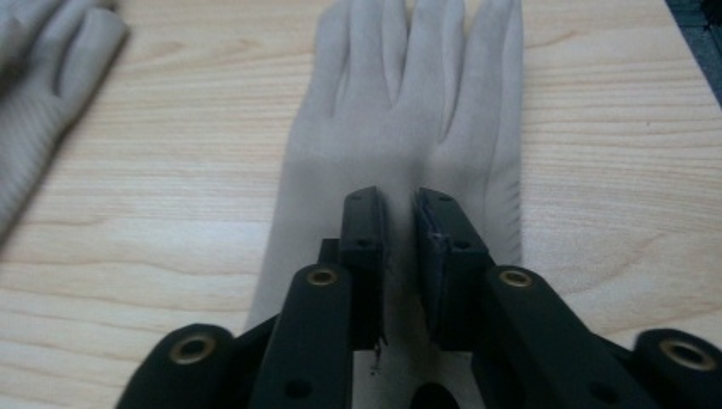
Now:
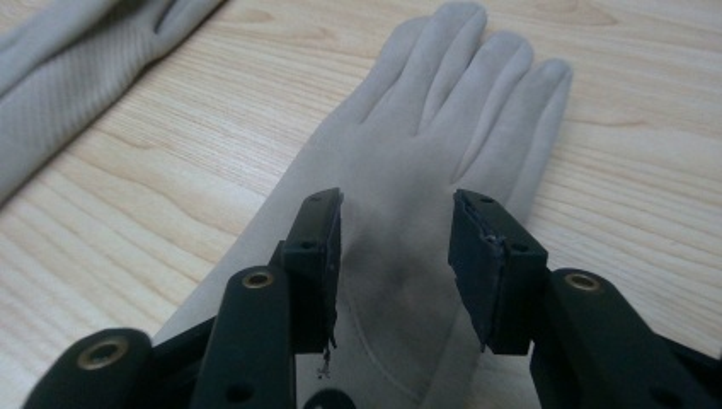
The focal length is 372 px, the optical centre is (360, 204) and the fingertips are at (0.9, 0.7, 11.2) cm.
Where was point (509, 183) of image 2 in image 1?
[494, 125]
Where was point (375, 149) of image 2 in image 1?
[359, 133]
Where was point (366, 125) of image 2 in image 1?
[339, 115]
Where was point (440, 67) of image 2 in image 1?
[383, 38]
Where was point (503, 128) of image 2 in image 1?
[472, 73]
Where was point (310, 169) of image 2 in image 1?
[304, 179]
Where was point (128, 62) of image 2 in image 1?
[37, 137]
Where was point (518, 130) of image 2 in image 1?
[487, 70]
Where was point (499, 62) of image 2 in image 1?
[438, 15]
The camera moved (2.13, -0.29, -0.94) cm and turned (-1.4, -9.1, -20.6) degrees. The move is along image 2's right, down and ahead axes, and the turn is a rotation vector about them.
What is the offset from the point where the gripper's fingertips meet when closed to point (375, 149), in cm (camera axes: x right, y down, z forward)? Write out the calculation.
In image 1: (359, 133)
Lens distortion: small
Without the rotation = (359, 133) rotated by (1.4, 9.1, 20.6) degrees = (445, 137)
Shift in x = 445 - 375 = 70 px
Pixels from centre = 445 - 360 = 85 px
Depth = (focal length × move right - pixels from centre × move ahead) / shift = (372 × 2.13 - 85 × (-0.94)) / 70 = (792.36 - (-79.9)) / 70 = 872.26 / 70 = 12.5 cm
Right of the camera = (x - centre x) × depth / focal length = (375 - 360) × 12.5 / 372 = 0.5 cm
Down from the camera = (y - centre y) × depth / focal length = (149 - 204) × 12.5 / 372 = -1.8 cm
From the fingertips = (right, down, depth) - fingertips = (0.5, -1.8, 12.5) - (0.9, 0.7, 11.2) = (-0.4, -2.5, 1.3) cm
Would the fingertips close on that exact spot? no
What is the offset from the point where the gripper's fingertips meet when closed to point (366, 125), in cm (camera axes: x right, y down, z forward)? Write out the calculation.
In image 1: (339, 115)
Lens distortion: small
Without the rotation = (339, 115) rotated by (1.4, 9.1, 20.6) degrees = (432, 113)
Shift in x = 432 - 366 = 66 px
Pixels from centre = 432 - 360 = 72 px
Depth = (focal length × move right - pixels from centre × move ahead) / shift = (372 × 2.13 - 72 × (-0.94)) / 66 = (792.36 - (-67.68)) / 66 = 860.04 / 66 = 13.0 cm
Right of the camera = (x - centre x) × depth / focal length = (366 - 360) × 13.0 / 372 = 0.2 cm
Down from the camera = (y - centre y) × depth / focal length = (125 - 204) × 13.0 / 372 = -2.8 cm
From the fingertips = (right, down, depth) - fingertips = (0.2, -2.8, 13.0) - (0.9, 0.7, 11.2) = (-0.7, -3.5, 1.8) cm
Would the fingertips close on that exact spot? no
